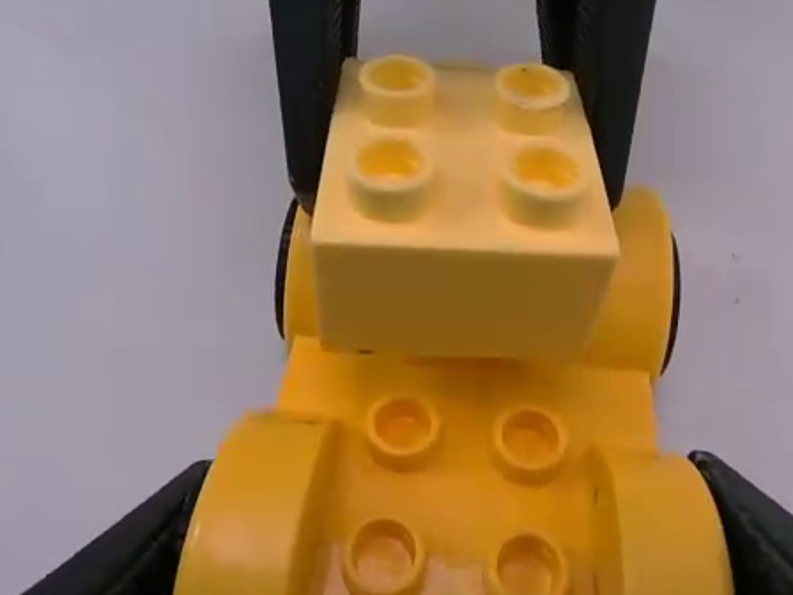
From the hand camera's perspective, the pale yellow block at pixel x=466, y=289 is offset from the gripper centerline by 1.3in up.
